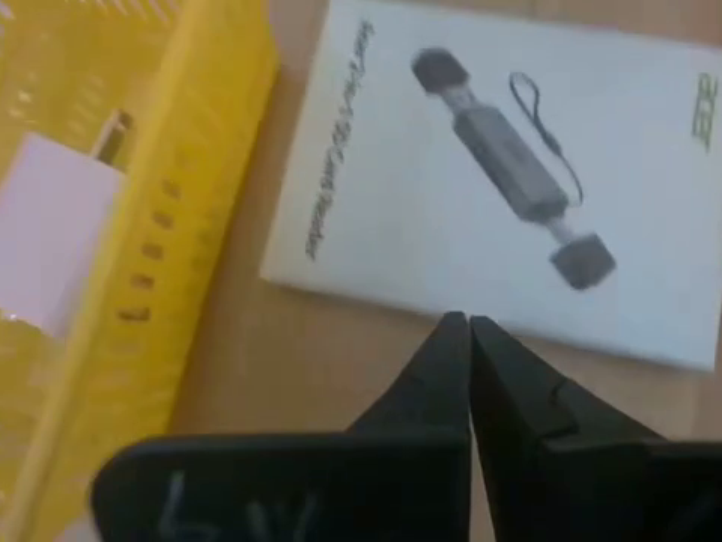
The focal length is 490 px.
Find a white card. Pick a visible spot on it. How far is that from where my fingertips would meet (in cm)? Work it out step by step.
Where the fingertips would meet: pixel (472, 354), depth ≈ 10.9 cm
White card: pixel (29, 253), depth ≈ 11.8 cm
Forward = object depth - fingertip depth = 11.8 - 10.9 = 0.9 cm
Right of the fingertips ≈ -10.7 cm
Down from the fingertips ≈ -2.3 cm
Straight-line distance = √(forward² + right² + down²) = √(0.9² + (-10.7)² + (-2.3)²) = 11.0 cm
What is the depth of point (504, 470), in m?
0.076
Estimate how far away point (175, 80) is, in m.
0.095
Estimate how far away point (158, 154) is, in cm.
9.5
